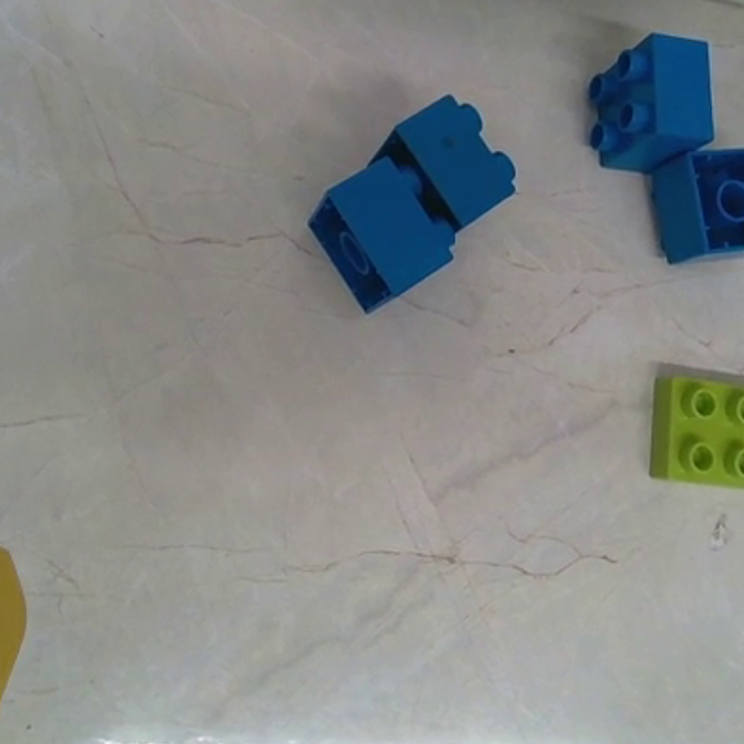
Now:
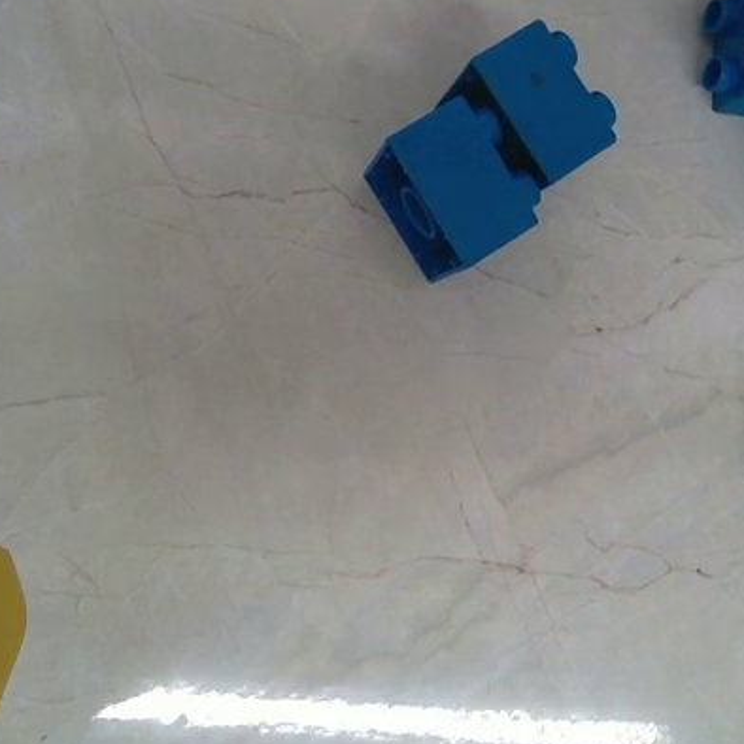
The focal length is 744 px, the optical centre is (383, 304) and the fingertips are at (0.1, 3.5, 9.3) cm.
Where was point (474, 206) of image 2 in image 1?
[402, 247]
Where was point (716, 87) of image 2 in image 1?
[601, 147]
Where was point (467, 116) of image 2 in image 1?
[393, 172]
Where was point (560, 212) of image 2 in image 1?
[475, 252]
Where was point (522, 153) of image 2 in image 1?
[438, 203]
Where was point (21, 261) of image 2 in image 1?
[10, 300]
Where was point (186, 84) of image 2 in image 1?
[154, 147]
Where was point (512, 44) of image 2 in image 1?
[428, 114]
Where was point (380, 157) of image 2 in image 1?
[321, 207]
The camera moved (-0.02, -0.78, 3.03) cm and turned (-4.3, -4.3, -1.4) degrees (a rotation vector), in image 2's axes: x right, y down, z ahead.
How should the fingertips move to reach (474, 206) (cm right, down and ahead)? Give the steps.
Same point in image 1: (402, 247)
Lens distortion: small
Without the rotation = (402, 247) rotated by (4.3, 4.3, 1.4) degrees = (461, 191)
Disparity in y = 191 - 206 = -15 px
Pixels from centre = 191 - 304 = -113 px
Depth = (focal length × move down - pixels from centre × move ahead) / disparity = (744 × (-0.78) - (-113) × 3.03) / (-15) = (-580.32 - (-342.39)) / (-15) = -237.93 / (-15) = 15.9 cm
Right of the camera = (x - centre x) × depth / focal length = (474 - 383) × 15.9 / 744 = 1.9 cm
Down from the camera = (y - centre y) × depth / focal length = (206 - 304) × 15.9 / 744 = -2.1 cm
From the fingertips = (right, down, depth) - fingertips = (1.9, -2.1, 15.9) - (0.1, 3.5, 9.3) = (1.8, -5.6, 6.6) cm
Between the fingers? no
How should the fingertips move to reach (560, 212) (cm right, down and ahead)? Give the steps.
Same point in image 1: (475, 252)
Lens distortion: small
Without the rotation = (475, 252) rotated by (4.3, 4.3, 1.4) degrees = (535, 197)
Disparity in x = 535 - 560 = -25 px
Pixels from centre = 535 - 383 = 152 px
Depth = (focal length × move right - pixels from centre × move ahead) / disparity = (744 × (-0.02) - 152 × 3.03) / (-25) = (-14.88 - 460.56) / (-25) = -475.44 / (-25) = 19.0 cm
Right of the camera = (x - centre x) × depth / focal length = (560 - 383) × 19.0 / 744 = 4.5 cm
Down from the camera = (y - centre y) × depth / focal length = (212 - 304) × 19.0 / 744 = -2.3 cm
From the fingertips = (right, down, depth) - fingertips = (4.5, -2.3, 19.0) - (0.1, 3.5, 9.3) = (4.4, -5.8, 9.7) cm
Between the fingers? no
